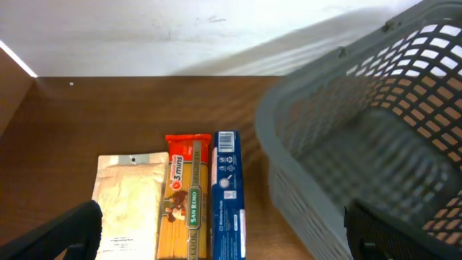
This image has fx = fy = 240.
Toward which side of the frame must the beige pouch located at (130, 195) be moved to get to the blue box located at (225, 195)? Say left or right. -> Right
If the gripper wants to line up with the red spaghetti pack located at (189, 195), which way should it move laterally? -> Left
